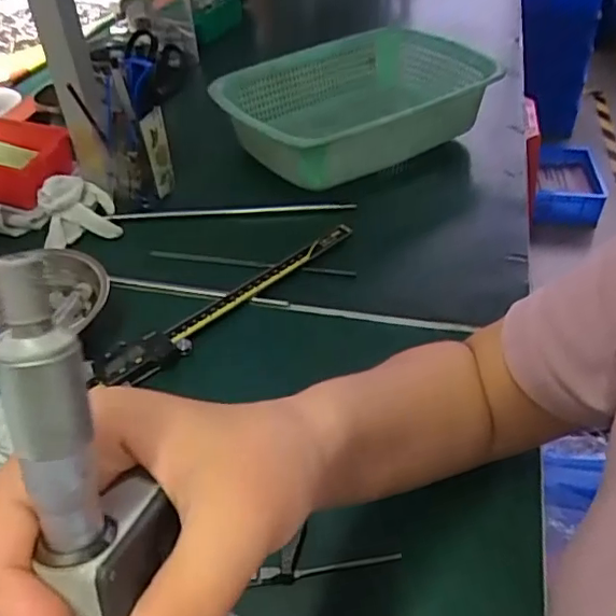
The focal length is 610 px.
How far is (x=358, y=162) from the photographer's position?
24.68 inches

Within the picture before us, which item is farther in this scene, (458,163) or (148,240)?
(458,163)

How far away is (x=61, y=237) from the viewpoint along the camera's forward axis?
59.0 cm

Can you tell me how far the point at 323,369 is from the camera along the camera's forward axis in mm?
493

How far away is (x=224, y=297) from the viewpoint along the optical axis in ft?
1.69

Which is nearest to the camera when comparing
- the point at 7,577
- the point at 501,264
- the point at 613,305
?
the point at 7,577

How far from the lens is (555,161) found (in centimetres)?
174.2

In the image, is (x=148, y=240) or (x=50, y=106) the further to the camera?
(x=50, y=106)

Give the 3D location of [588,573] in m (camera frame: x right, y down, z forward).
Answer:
(0.112, 0.106, 0.243)

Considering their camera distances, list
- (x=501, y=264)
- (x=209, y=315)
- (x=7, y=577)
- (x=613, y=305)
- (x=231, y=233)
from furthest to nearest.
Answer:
(x=231, y=233) → (x=501, y=264) → (x=209, y=315) → (x=613, y=305) → (x=7, y=577)

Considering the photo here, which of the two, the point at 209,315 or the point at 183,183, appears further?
the point at 183,183

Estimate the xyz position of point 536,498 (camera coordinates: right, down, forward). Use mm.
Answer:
(139, 115, 371)

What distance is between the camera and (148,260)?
56.9 cm

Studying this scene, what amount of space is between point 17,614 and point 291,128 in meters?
0.69

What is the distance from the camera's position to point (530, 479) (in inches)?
14.94

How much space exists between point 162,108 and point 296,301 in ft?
0.81

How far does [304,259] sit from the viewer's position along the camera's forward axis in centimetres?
55.1

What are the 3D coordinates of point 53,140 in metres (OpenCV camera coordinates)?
(-0.276, -0.181, 0.662)

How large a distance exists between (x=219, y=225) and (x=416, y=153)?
9.10 inches

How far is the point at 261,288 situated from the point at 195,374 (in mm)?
98

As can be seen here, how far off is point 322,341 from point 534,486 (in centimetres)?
19.3

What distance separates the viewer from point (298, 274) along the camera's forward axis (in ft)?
1.77

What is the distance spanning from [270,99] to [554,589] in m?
0.62
